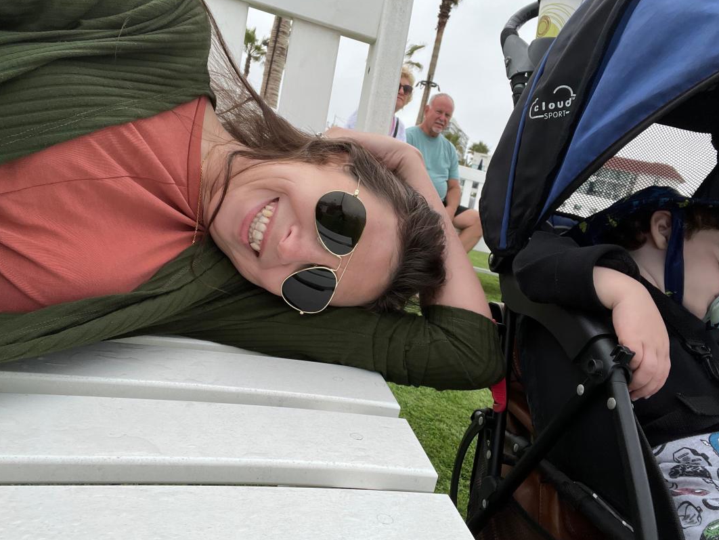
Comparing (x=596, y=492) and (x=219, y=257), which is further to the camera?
(x=219, y=257)

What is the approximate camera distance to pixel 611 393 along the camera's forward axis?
2.93 feet

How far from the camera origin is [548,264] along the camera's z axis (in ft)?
3.65

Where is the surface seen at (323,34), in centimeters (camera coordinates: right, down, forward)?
(-14, -93, 210)

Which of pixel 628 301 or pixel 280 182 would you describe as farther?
pixel 280 182

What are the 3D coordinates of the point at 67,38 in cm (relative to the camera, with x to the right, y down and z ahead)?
(-63, -50, 116)

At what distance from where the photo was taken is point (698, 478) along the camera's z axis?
3.57 ft

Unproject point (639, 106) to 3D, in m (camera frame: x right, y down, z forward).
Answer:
(0.56, -0.33, 1.04)

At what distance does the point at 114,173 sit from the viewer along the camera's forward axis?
1181 millimetres

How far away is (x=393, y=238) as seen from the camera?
4.51ft

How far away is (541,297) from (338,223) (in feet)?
1.63

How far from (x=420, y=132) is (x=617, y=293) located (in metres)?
4.69

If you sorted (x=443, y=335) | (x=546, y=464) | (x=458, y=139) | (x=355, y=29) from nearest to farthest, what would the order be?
(x=546, y=464), (x=443, y=335), (x=355, y=29), (x=458, y=139)

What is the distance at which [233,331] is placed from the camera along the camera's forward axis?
1315 millimetres

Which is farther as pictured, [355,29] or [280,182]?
[355,29]

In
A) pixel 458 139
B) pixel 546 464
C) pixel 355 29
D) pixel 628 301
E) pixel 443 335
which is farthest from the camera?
pixel 458 139

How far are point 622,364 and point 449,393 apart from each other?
2196 millimetres

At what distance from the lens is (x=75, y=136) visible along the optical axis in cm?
111

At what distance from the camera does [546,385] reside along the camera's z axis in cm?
120

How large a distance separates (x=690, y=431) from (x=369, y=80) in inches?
68.5

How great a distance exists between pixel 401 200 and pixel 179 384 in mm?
779

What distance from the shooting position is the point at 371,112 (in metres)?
2.26

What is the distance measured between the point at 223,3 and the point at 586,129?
59.5 inches
